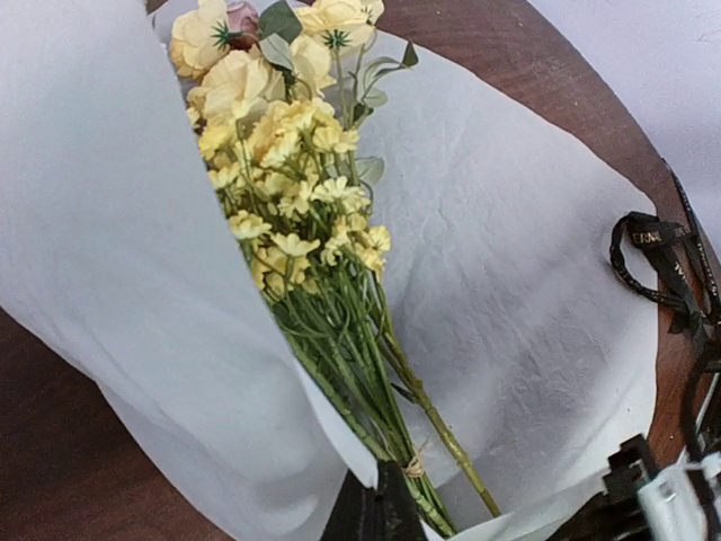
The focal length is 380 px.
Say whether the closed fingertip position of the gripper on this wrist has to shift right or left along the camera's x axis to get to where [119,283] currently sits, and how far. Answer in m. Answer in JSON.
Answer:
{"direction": "left", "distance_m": 0.064}

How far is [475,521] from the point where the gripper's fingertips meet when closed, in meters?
0.162

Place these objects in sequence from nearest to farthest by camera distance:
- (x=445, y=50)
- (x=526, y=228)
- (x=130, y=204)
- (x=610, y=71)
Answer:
(x=130, y=204) → (x=526, y=228) → (x=445, y=50) → (x=610, y=71)

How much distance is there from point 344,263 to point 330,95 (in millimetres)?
147

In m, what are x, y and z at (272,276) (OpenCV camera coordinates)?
(-0.042, -0.002, 0.159)

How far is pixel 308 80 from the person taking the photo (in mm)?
211

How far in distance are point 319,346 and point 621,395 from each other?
0.261 metres

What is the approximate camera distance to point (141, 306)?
3.27 inches

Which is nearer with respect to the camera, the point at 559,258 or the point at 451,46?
the point at 559,258

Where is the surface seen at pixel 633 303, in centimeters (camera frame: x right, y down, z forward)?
(24.8, 2.0, 29.8)

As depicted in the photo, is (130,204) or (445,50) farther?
(445,50)

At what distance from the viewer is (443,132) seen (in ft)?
0.930

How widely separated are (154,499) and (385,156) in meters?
0.263

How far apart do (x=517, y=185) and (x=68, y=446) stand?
36.4 cm

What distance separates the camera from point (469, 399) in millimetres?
225

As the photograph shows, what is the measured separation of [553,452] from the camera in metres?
0.231

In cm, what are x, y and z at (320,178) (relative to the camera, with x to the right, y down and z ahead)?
(-2.2, -4.6, 16.2)

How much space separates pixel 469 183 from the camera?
10.82 inches

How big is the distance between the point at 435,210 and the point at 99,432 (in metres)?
0.254

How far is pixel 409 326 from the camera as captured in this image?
0.227m

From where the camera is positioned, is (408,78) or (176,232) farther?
(408,78)

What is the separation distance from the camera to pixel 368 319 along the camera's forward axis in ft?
0.620

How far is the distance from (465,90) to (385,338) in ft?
0.803

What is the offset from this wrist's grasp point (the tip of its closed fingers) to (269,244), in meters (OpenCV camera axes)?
(-0.043, -0.069, 0.063)

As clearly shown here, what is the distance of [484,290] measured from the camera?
25.1 cm

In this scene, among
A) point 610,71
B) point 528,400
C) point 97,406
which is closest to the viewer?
point 97,406

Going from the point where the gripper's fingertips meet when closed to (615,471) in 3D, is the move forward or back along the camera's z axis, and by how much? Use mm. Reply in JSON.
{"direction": "forward", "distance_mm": 48}
